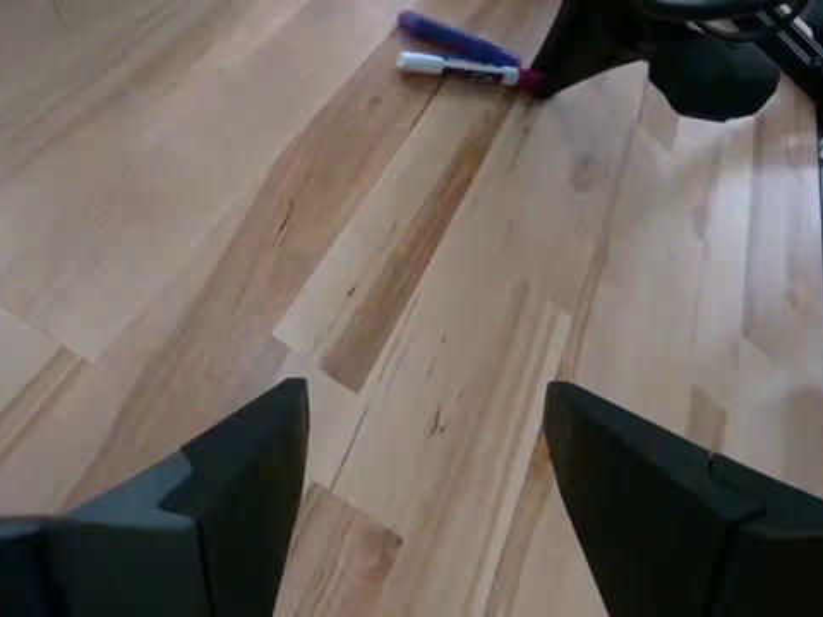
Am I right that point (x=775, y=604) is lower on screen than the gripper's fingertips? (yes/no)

Yes.

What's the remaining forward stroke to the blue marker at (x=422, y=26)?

285 mm.

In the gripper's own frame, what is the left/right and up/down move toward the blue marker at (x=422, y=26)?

Right by 12 mm and up by 106 mm.

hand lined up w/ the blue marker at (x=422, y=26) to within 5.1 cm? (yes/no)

No.

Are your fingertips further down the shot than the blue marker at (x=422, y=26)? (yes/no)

Yes.

